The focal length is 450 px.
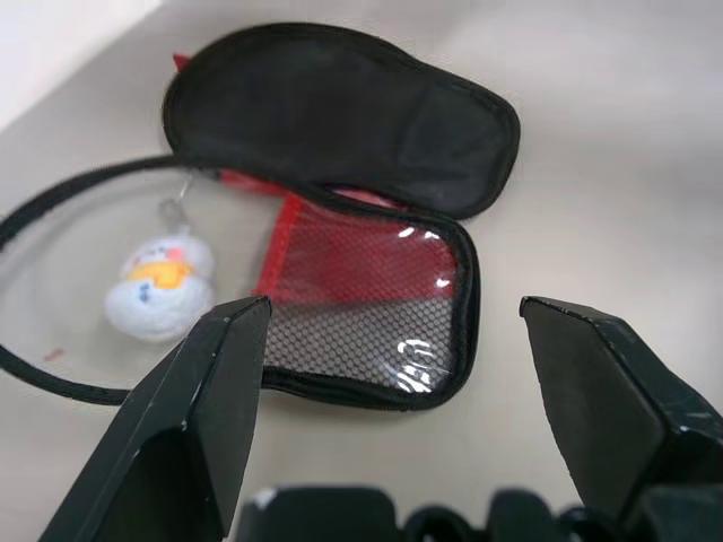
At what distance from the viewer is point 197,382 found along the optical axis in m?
0.064

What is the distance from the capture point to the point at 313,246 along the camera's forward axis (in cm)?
23.3

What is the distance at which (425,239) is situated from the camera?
0.240 meters

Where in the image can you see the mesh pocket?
(362, 332)

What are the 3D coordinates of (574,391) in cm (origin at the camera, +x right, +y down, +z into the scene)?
(3.8, 2.1, 7.9)

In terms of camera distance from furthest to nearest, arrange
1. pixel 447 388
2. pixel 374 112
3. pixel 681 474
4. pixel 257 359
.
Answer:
pixel 374 112 → pixel 447 388 → pixel 257 359 → pixel 681 474

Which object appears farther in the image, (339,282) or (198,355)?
(339,282)

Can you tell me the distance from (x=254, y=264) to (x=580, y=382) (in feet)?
0.612

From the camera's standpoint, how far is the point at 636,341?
0.234ft

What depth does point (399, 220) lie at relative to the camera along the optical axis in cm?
24.6

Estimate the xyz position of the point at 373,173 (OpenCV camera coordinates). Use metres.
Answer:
(0.008, -0.062, 0.273)

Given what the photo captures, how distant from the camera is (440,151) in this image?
0.283m

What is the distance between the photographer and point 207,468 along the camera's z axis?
62mm

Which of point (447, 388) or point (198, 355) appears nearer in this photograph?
point (198, 355)

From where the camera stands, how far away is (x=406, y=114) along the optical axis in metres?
0.301

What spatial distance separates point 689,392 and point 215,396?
0.226 ft

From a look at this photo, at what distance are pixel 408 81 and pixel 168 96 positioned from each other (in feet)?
0.551
